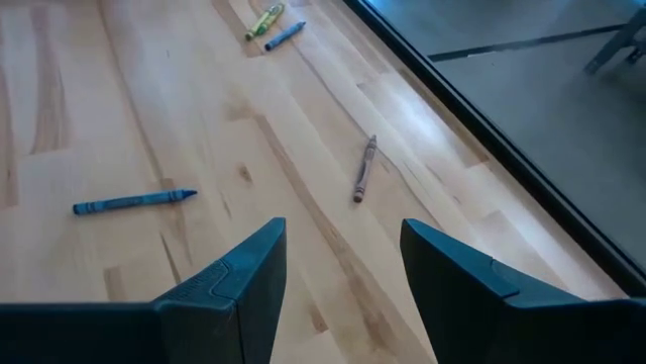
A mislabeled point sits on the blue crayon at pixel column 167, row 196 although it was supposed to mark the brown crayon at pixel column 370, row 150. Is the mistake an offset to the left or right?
left
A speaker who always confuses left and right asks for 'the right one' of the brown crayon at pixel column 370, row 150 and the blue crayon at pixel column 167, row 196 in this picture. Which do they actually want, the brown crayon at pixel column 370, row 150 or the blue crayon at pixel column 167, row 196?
the blue crayon
